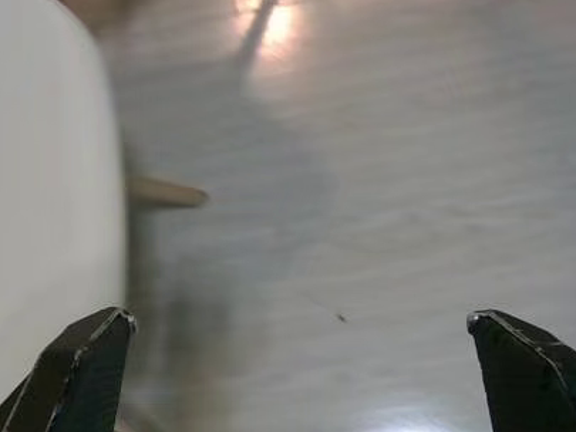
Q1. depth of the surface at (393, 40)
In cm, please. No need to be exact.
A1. 85 centimeters

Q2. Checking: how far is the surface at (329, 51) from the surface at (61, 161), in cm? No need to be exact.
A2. 55 centimeters

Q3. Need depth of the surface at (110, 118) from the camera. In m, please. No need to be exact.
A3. 0.39 meters

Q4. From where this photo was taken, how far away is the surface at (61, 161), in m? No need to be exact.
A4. 0.37 meters

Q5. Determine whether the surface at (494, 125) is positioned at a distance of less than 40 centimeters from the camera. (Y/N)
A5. N

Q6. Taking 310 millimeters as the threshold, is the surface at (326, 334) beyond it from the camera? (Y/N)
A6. Y

